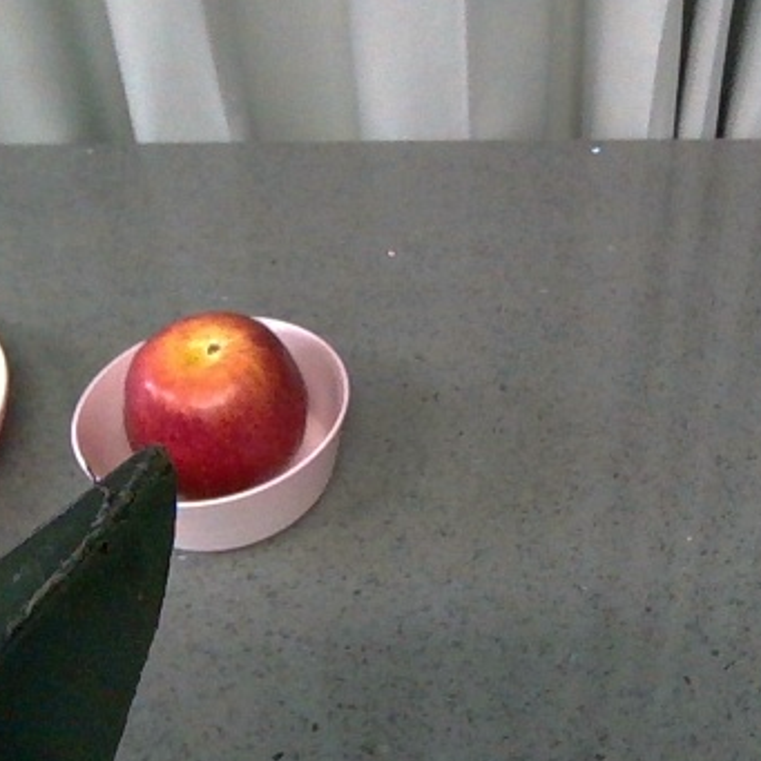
For the TCP to aim directly at the bowl seen at (264, 503), the required in-plane correction is 4 inches left and 7 inches down.
Relative to my fingers, the apple seen at (217, 402) is on my left.
The approach-axis offset between the TCP and the apple seen at (217, 402) is 8 inches.
Looking through the camera, the bowl seen at (264, 503) is about 14 inches away.
